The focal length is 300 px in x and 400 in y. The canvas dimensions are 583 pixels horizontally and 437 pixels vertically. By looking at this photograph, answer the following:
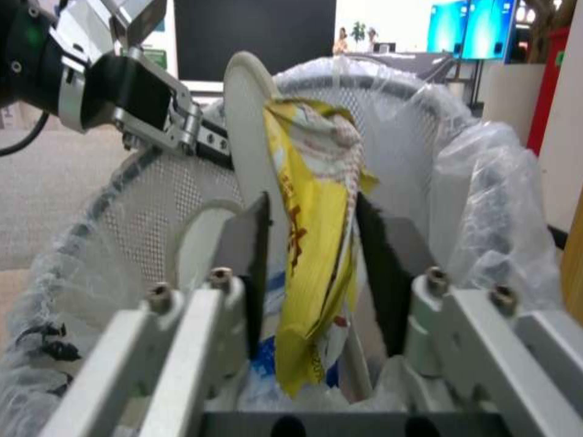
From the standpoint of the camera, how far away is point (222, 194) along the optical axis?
25.1cm

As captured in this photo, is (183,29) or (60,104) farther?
(183,29)

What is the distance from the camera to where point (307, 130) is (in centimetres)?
12.8

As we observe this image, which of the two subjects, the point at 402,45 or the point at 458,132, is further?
the point at 402,45

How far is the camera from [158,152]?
229 mm

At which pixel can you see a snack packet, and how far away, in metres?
(317, 230), 0.111 metres

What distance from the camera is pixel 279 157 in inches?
4.88

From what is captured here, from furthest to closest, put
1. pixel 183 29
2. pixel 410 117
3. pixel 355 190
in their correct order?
pixel 183 29 → pixel 410 117 → pixel 355 190

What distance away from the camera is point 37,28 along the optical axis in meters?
0.178

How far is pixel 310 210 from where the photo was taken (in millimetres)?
114

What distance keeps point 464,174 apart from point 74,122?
24.1 cm

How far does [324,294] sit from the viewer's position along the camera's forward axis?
10.4 centimetres

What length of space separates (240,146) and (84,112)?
0.107 meters

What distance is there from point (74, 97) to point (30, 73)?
0.074 ft

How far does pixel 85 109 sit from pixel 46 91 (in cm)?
2.1

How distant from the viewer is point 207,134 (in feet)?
0.758

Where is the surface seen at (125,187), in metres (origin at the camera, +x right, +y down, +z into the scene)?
(-0.130, -0.018, 0.232)

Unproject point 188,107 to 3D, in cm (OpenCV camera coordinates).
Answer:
(-7.5, -6.1, 21.8)
